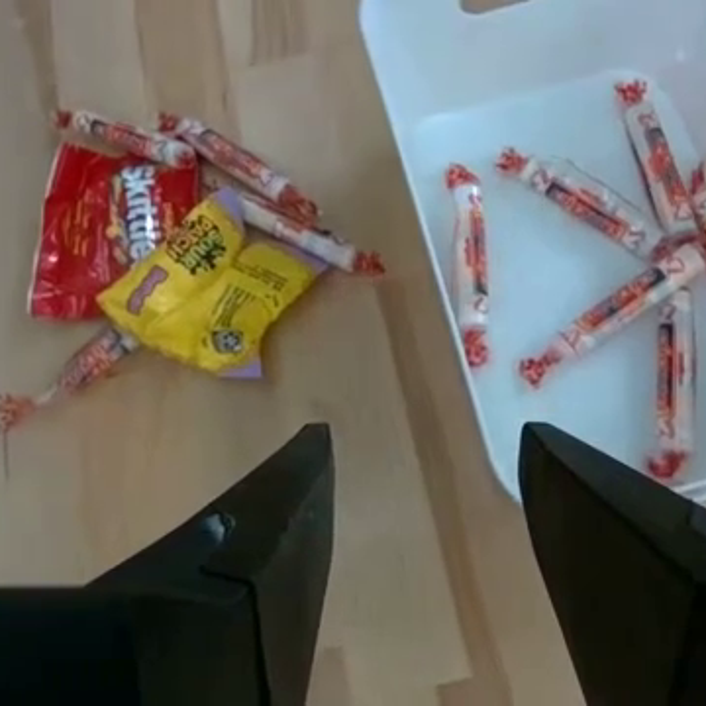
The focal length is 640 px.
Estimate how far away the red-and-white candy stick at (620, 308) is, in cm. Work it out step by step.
Actual span: about 7.9 cm
Edges: (525, 377), (699, 252)
Apparent span = sqrt((699 - 525)^2 + (377 - 252)^2) = 214 px
Distance = focal length * actual span / apparent span = 640 * 7.9 / 214 = 23.6 cm
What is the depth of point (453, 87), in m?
0.27
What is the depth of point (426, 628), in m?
0.23
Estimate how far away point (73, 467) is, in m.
0.26
